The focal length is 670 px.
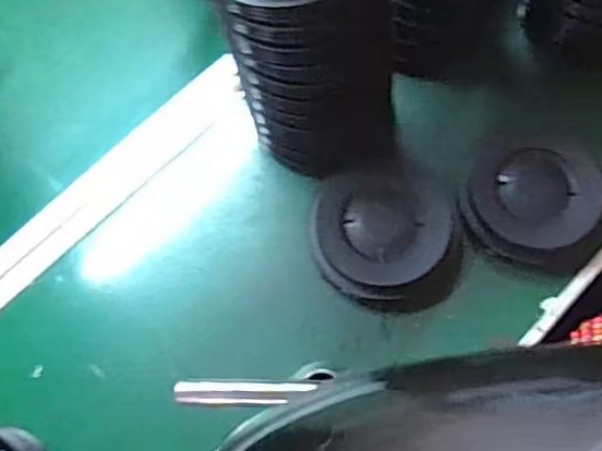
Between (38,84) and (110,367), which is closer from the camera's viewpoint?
(110,367)

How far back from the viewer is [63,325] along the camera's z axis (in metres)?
0.561

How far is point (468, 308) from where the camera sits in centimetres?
53.9

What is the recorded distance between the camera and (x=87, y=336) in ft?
1.828

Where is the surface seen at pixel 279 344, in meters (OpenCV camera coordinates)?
(-0.017, 0.097, 0.547)

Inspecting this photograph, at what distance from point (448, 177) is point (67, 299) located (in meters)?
0.334

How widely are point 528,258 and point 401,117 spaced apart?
0.540ft

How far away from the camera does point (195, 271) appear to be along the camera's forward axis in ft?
1.850

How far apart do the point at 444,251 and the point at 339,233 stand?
0.283ft

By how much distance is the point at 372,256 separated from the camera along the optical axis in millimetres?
547

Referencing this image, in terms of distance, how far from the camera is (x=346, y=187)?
561mm

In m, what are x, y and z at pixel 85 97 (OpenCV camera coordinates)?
(-0.203, -0.121, 0.646)

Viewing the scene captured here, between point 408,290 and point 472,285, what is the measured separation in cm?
5.2

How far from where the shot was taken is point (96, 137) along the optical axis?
638mm

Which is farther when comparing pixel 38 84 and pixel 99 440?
pixel 38 84

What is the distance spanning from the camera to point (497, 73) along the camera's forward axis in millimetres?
613

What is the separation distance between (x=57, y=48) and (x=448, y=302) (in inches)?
17.10

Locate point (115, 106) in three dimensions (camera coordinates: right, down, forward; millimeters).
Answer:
(-176, -113, 648)

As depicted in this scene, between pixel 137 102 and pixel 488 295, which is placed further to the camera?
pixel 137 102

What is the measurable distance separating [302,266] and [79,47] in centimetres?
30.9

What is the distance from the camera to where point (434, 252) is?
0.545 m
